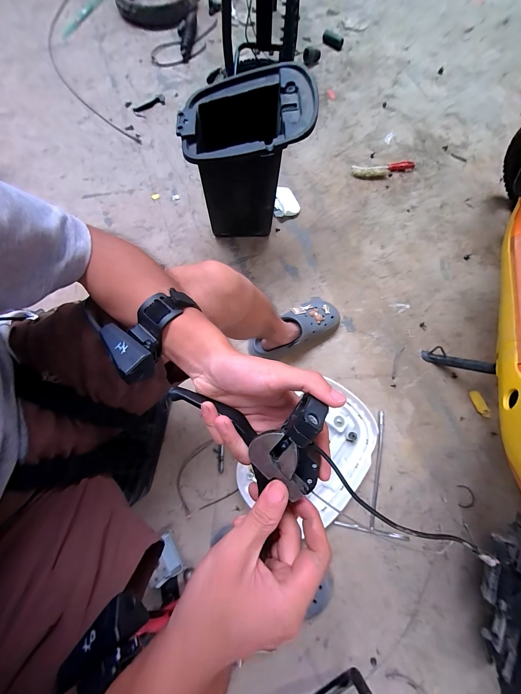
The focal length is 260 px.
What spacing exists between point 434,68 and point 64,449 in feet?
5.70

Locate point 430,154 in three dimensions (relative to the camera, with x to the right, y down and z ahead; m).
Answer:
(0.636, -0.722, 0.937)

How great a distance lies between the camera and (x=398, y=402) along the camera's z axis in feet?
2.34

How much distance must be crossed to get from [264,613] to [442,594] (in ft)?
2.30

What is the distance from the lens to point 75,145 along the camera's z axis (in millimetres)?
890

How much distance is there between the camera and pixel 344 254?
2.710 feet

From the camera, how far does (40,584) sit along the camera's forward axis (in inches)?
11.12

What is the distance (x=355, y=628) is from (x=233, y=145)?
1.07 meters

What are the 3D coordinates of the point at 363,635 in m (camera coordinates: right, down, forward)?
(0.223, 0.621, 0.585)

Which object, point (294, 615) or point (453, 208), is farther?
point (453, 208)

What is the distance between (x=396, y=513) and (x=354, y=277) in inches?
25.36

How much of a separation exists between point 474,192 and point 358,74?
67.0 cm

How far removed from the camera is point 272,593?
0.586ft

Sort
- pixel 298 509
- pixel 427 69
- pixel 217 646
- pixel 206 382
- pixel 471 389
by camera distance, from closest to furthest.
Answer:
pixel 217 646 → pixel 298 509 → pixel 206 382 → pixel 471 389 → pixel 427 69

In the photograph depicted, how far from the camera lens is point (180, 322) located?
0.853 feet

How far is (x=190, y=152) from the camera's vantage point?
55.0cm

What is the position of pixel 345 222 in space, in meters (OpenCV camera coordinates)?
(0.286, -0.421, 0.852)

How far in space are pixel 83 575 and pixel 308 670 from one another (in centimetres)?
58.1

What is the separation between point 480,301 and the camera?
0.79 meters

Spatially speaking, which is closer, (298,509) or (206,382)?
(298,509)

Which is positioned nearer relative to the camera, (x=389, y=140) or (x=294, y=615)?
(x=294, y=615)

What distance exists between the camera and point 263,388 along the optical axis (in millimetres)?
214

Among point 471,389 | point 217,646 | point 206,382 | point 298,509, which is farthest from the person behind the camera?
point 471,389
